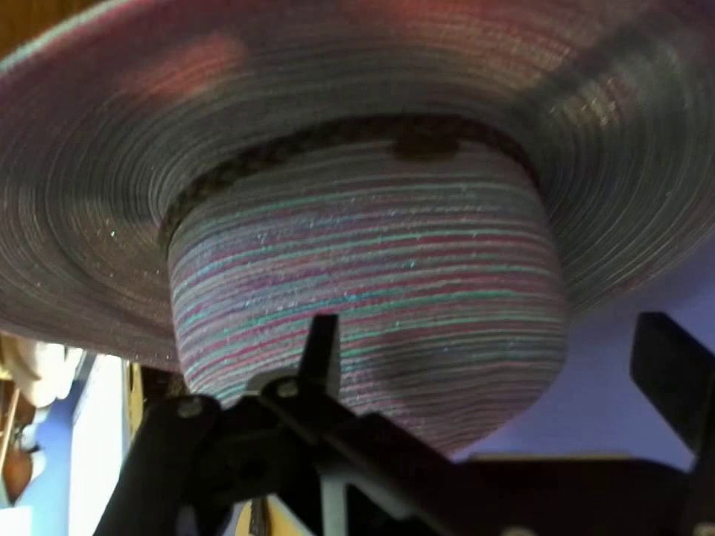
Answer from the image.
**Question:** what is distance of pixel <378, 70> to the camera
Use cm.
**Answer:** Approx. 15.3 centimeters.

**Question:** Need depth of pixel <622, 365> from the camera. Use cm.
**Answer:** Approx. 40.5 centimeters.

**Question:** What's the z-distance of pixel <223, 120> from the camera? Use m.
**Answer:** Approx. 0.163 meters.

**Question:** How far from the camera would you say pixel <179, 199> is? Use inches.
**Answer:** Approx. 7.3 inches.

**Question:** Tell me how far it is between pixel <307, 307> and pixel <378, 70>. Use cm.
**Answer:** Approx. 7.2 centimeters.

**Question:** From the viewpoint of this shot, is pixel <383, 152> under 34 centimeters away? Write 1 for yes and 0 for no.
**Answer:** 1

